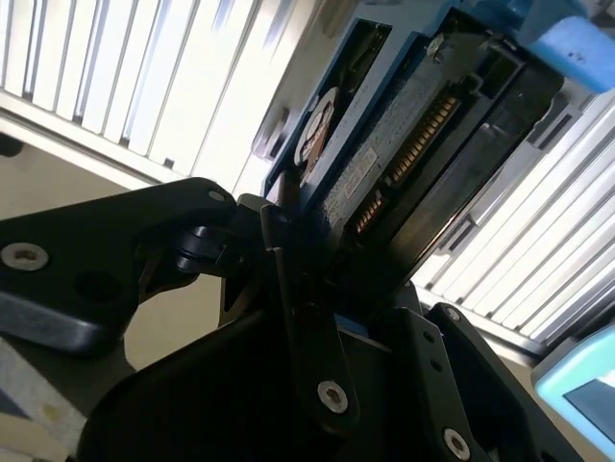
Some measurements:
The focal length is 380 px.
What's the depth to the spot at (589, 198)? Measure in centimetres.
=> 33.2 centimetres.
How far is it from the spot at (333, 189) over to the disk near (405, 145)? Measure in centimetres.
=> Just about 3.3 centimetres.
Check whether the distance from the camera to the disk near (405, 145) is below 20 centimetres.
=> yes
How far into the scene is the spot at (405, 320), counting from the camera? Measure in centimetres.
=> Roughly 10.0 centimetres from the viewpoint.
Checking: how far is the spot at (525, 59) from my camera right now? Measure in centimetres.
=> It's roughly 8.3 centimetres from the lens.
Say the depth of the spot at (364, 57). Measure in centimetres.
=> Depth: 14.9 centimetres.
